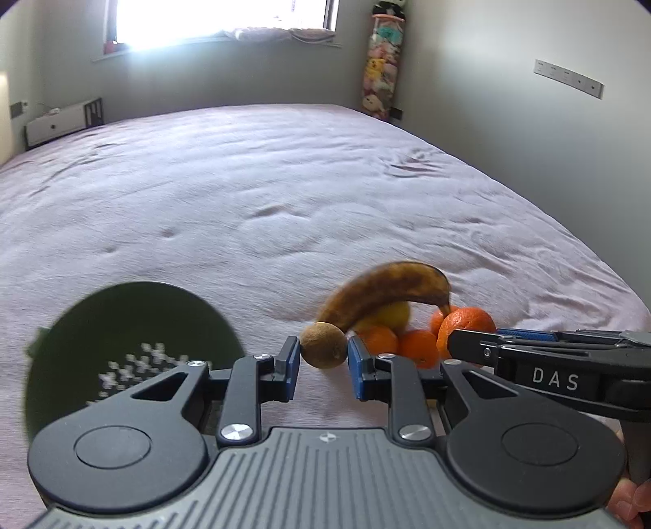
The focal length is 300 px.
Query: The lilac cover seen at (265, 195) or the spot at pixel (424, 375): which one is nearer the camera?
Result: the spot at pixel (424, 375)
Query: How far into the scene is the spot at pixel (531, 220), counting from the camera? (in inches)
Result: 25.5 inches
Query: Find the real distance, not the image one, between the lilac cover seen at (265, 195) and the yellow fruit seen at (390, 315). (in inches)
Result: 14.3 inches
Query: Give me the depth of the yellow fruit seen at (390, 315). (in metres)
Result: 0.301 metres
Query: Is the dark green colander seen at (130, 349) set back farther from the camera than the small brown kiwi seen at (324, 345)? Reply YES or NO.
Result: YES
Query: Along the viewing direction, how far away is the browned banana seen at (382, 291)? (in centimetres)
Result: 27.3 centimetres
